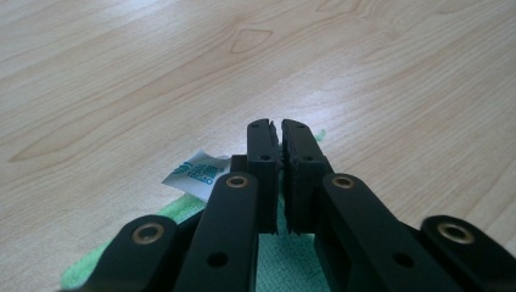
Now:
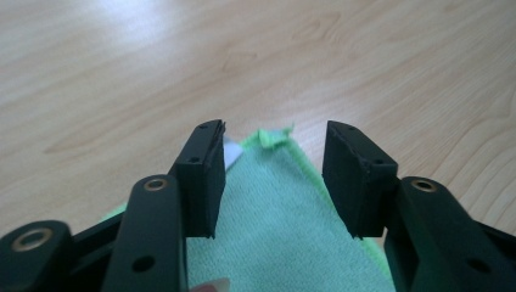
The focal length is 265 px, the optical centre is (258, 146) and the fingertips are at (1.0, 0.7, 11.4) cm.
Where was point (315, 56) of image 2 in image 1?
[346, 34]
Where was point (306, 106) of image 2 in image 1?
[334, 100]
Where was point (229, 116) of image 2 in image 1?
[239, 113]
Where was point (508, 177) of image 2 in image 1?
out of view
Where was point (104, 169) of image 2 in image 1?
[83, 182]
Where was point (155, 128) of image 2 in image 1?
[146, 128]
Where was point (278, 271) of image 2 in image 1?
out of view
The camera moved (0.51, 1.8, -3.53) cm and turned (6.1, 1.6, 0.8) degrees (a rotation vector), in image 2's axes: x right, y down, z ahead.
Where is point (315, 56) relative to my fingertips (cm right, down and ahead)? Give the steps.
Same point in image 1: (346, 34)
Lens distortion: small
With the camera's turn undone = (346, 34) rotated by (-6.1, -1.6, -0.8) degrees = (333, 66)
Disparity in x = 333 - 315 = 18 px
Pixels from centre = 333 - 258 = 75 px
Depth = (focal length * move right - pixels from centre * move ahead) / disparity = (265 * 0.51 - 75 * (-3.53)) / 18 = (135.15 - (-264.75)) / 18 = 399.9 / 18 = 22.2 cm
Right of the camera = (x - centre x) * depth / focal length = (315 - 258) * 22.2 / 265 = 4.8 cm
Down from the camera = (y - centre y) * depth / focal length = (56 - 146) * 22.2 / 265 = -7.5 cm
From the fingertips = (right, down, depth) - fingertips = (4.8, -7.5, 22.2) - (1.0, 0.7, 11.4) = (3.8, -8.2, 10.8) cm
If I closed now, would that point be between the fingertips? no
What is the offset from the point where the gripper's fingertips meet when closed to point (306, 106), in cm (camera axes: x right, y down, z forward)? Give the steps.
Same point in image 1: (334, 100)
Lens distortion: small
With the camera's turn undone = (334, 100) rotated by (-6.1, -1.6, -0.8) degrees = (325, 128)
Disparity in y = 128 - 106 = 22 px
Pixels from centre = 128 - 146 = -18 px
Depth = (focal length * move down - pixels from centre * move ahead) / disparity = (265 * 1.8 - (-18) * (-3.53)) / 22 = (477 - 63.54) / 22 = 413.46 / 22 = 18.8 cm
Right of the camera = (x - centre x) * depth / focal length = (306 - 258) * 18.8 / 265 = 3.4 cm
Down from the camera = (y - centre y) * depth / focal length = (106 - 146) * 18.8 / 265 = -2.8 cm
From the fingertips = (right, down, depth) - fingertips = (3.4, -2.8, 18.8) - (1.0, 0.7, 11.4) = (2.4, -3.5, 7.4) cm
If I closed now, would that point be between the fingertips? no
